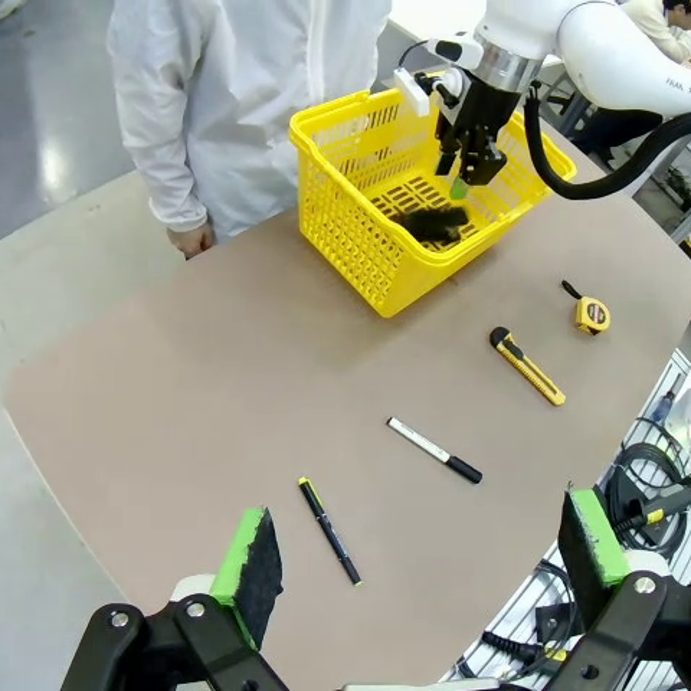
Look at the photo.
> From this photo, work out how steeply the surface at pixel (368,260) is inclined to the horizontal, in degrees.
~82 deg
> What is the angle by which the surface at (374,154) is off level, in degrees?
~83 deg
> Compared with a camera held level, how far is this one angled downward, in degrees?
~59 deg
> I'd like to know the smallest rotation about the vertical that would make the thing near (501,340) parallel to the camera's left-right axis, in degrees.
~46 deg
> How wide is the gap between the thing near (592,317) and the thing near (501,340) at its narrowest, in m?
~0.128 m
